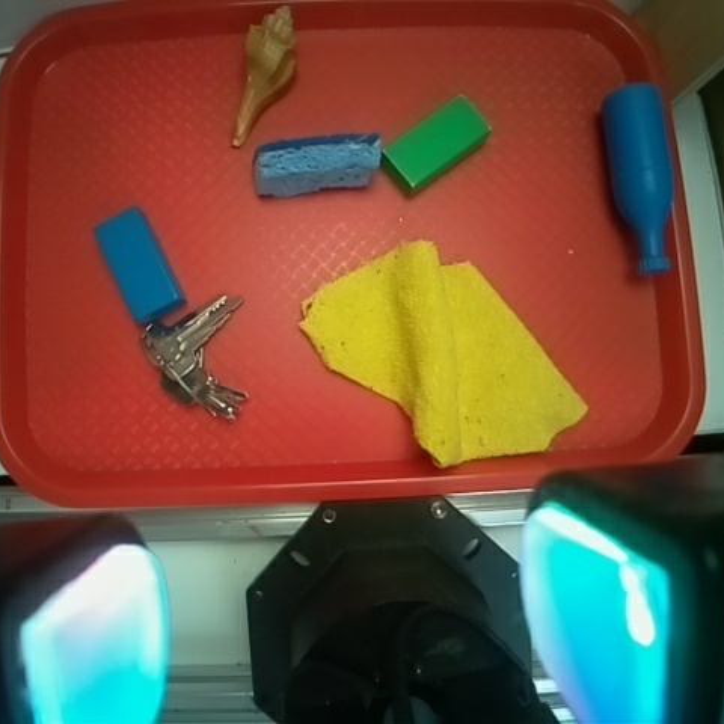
If I push the keys at <192, 355> from its left side, will it move toward the centre or away from the centre of the photo? -> toward the centre
Would a gripper nudging the keys at <192, 355> straight to the image's closest side edge push it left or right? -> left
